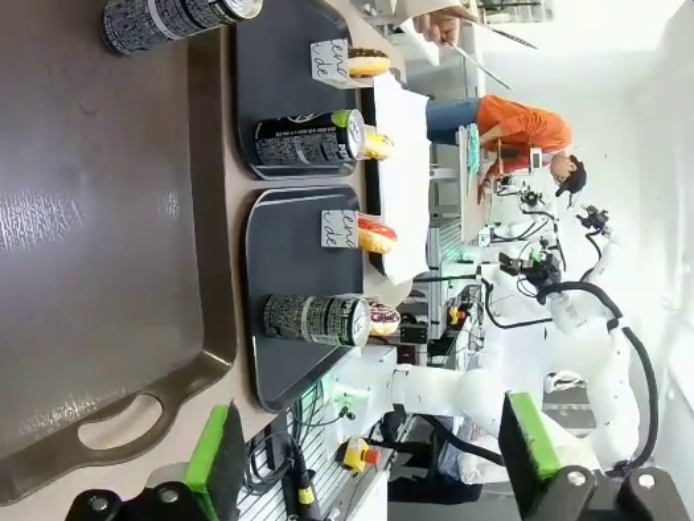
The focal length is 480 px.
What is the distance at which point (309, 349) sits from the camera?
0.645m

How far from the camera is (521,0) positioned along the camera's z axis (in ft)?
12.763

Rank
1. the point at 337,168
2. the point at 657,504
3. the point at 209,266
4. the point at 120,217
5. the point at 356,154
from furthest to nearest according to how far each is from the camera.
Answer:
the point at 337,168 → the point at 356,154 → the point at 209,266 → the point at 120,217 → the point at 657,504

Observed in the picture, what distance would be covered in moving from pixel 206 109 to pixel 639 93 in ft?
15.043

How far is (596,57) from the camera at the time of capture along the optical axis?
378.0 centimetres

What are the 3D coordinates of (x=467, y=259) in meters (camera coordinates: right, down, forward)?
(0.832, -0.004, 3.251)

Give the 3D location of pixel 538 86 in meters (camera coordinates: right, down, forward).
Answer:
(1.818, -1.636, 4.091)

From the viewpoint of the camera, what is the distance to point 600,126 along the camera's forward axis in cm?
395.9

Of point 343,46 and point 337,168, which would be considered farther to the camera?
point 337,168

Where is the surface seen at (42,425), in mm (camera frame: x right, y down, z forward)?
(-203, 111, 264)

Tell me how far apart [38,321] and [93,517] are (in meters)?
0.225

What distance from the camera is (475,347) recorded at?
2.907 meters

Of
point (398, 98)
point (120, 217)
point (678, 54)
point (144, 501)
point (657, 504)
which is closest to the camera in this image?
point (657, 504)

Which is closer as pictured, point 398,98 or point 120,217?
point 120,217

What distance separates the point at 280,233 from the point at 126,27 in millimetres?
325

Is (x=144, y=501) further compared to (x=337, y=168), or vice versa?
(x=337, y=168)

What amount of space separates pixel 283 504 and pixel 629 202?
433.6 centimetres

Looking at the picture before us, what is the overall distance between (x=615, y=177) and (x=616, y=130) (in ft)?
1.487

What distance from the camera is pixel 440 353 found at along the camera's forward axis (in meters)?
3.061

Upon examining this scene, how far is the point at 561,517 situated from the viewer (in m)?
0.081

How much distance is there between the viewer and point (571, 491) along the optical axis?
0.087 metres

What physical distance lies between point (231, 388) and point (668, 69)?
475.0 centimetres

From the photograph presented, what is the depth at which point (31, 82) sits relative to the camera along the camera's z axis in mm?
246
